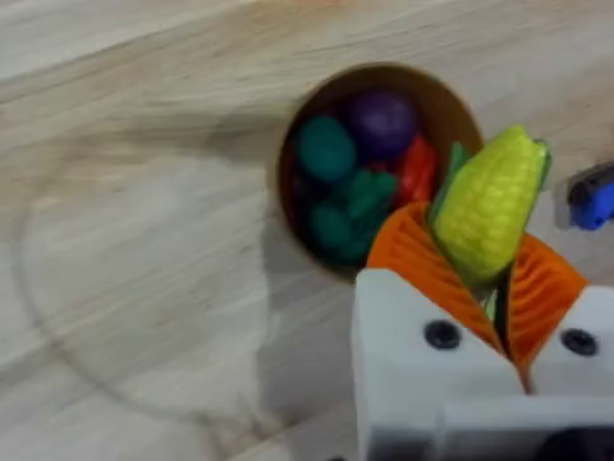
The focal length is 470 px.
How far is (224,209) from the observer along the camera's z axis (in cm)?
37.7

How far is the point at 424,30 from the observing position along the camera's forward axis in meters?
0.412

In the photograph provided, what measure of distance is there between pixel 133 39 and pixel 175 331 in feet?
0.756

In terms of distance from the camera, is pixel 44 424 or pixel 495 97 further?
pixel 495 97

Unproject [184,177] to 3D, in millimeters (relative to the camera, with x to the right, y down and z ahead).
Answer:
(-95, -42, 376)

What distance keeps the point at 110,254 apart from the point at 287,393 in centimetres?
17.3

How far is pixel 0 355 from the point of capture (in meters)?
0.349

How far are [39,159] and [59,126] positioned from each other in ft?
0.095

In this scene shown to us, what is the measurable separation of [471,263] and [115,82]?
0.327 metres

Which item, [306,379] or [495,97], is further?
[495,97]

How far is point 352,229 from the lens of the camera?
0.301m

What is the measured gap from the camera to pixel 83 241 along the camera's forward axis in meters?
0.362

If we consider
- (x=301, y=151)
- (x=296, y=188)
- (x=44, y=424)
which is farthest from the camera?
(x=44, y=424)

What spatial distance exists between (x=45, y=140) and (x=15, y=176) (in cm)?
3.3

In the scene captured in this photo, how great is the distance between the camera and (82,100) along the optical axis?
37.1 cm

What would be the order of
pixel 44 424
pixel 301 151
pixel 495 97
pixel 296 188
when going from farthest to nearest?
pixel 495 97 > pixel 44 424 > pixel 296 188 > pixel 301 151

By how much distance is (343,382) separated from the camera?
377 millimetres

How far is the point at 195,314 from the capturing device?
367mm

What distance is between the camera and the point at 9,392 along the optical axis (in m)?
0.347

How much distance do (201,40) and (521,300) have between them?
341 millimetres

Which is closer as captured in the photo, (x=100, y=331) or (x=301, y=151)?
(x=301, y=151)

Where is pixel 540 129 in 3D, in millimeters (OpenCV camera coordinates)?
(217, -93, 419)

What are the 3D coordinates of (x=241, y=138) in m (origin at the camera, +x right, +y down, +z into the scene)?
(-0.053, -0.074, 0.384)
